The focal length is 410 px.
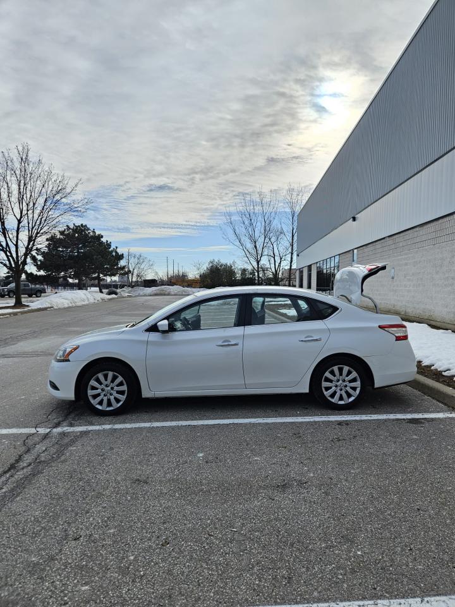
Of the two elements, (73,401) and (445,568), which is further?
(73,401)

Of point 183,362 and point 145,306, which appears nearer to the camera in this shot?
point 183,362

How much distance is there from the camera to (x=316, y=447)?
153 inches

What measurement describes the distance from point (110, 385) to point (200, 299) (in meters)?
1.50

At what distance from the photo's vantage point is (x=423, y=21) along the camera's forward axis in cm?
1305

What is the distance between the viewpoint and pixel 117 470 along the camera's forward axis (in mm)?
3441

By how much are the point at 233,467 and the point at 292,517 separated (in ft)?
2.74

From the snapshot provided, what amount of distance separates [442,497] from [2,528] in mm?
3016

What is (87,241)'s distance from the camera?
60094 mm

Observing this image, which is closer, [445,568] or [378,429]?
[445,568]

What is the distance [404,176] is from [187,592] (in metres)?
15.6

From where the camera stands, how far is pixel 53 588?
2125mm

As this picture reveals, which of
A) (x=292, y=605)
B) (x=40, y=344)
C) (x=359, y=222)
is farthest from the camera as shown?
(x=359, y=222)

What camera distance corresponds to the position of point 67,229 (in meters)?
59.5

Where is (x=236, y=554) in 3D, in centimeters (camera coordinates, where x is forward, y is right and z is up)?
(237, 5, -145)

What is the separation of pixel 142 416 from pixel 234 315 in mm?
1629

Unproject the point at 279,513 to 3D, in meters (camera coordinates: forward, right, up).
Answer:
(2.79, 0.35, -1.43)

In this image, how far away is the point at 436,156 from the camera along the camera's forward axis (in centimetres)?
1209

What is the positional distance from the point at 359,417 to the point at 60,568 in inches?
136

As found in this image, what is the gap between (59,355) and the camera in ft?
16.4

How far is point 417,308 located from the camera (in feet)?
44.5

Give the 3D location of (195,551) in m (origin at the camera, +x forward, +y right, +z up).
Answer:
(2.41, -0.19, -1.46)

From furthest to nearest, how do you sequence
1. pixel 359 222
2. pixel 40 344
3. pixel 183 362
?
pixel 359 222 → pixel 40 344 → pixel 183 362
